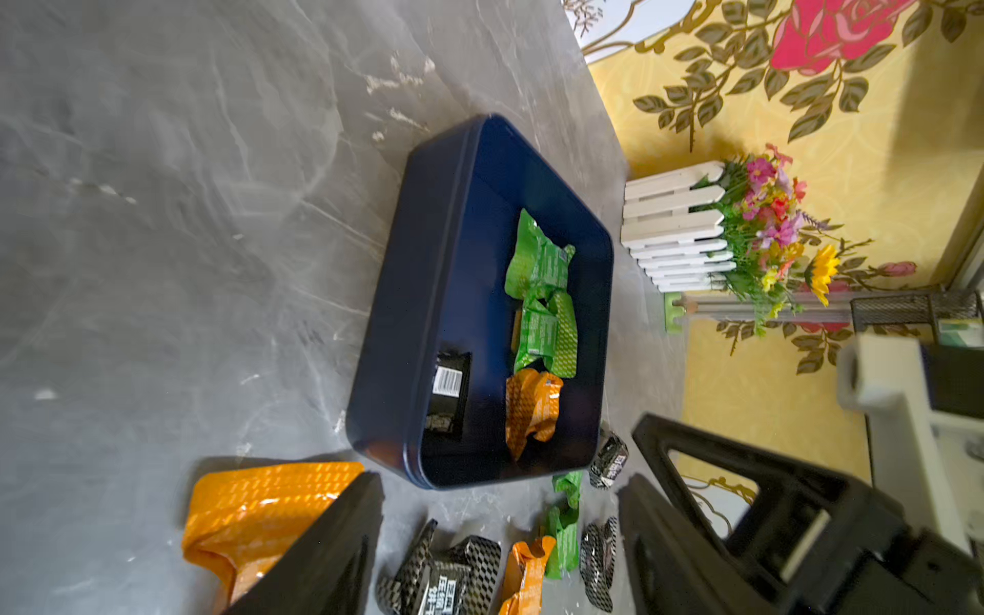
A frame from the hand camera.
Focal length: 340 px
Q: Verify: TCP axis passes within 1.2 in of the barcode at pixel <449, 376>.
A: No
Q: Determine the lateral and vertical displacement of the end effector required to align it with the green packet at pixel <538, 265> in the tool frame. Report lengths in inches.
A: Right by 1.5 in / down by 0.9 in
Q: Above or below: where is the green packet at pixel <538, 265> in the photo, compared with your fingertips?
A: Above
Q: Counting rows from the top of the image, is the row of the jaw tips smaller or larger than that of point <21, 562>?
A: Smaller
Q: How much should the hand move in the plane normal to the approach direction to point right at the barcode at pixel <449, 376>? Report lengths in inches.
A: Left by 1.1 in / down by 1.9 in
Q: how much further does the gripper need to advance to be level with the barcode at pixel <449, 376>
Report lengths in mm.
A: 107 mm
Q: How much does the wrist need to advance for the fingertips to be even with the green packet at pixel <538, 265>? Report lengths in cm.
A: 21.4 cm
